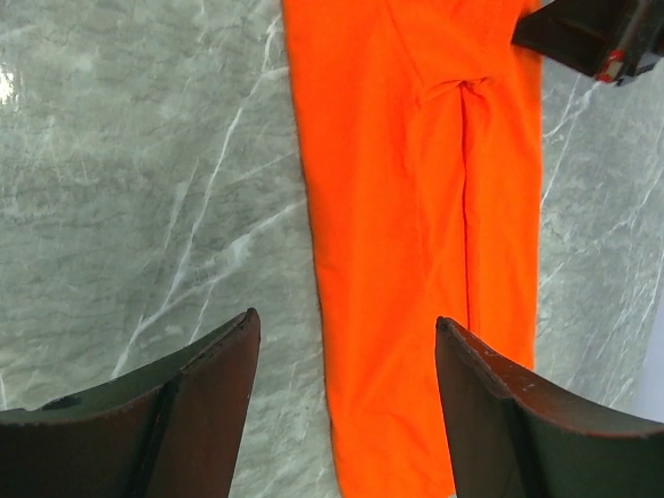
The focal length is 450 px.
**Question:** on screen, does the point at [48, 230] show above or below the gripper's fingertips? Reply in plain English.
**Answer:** In the camera image, the point at [48, 230] is above the gripper's fingertips.

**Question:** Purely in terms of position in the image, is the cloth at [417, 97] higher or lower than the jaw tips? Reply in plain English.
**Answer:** The cloth at [417, 97] is higher in the image.

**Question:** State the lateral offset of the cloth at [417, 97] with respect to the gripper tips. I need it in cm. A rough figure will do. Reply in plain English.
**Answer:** For the fingers to line up with the cloth at [417, 97], the hand should shift 4 cm right.

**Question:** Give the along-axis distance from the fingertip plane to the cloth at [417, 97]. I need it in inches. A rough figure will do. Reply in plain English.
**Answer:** Moving straight along its axis, the tool tip reaches the level of the cloth at [417, 97] after 7 in.

